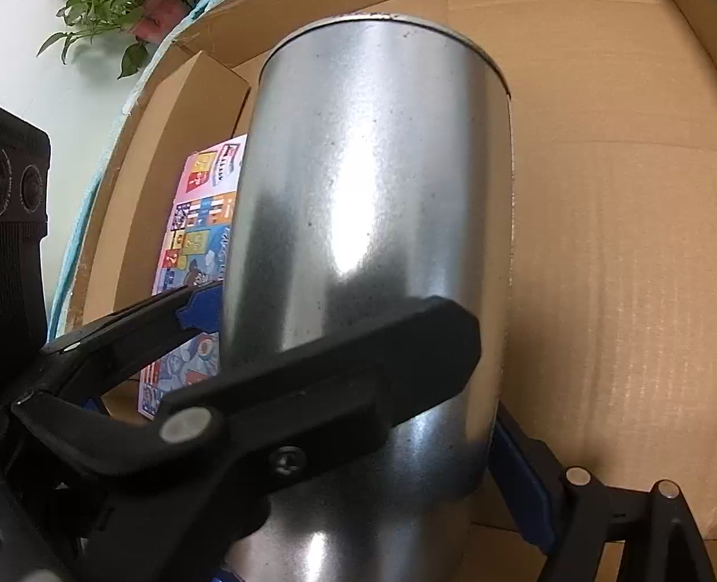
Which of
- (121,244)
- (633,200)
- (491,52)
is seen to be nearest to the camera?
(633,200)

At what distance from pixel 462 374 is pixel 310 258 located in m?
0.04

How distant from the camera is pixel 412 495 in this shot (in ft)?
0.22

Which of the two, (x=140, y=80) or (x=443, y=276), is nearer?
(x=443, y=276)

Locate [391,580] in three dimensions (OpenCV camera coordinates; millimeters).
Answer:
(8, 70, 64)

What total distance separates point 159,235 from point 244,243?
179 mm

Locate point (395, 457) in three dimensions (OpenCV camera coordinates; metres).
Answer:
(0.008, 0.034, 0.066)

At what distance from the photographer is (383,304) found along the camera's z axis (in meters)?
0.07

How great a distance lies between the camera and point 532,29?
144 mm

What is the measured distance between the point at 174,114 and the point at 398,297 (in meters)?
0.25

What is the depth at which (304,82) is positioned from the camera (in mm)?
76

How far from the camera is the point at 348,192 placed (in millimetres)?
69

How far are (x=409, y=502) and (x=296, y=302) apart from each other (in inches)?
1.95

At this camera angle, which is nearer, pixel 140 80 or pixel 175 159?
pixel 175 159

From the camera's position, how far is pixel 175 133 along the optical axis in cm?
22.1

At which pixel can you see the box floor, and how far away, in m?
[637,307], 0.102 m

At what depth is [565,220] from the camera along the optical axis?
0.404ft

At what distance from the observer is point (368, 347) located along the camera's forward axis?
0.06 metres
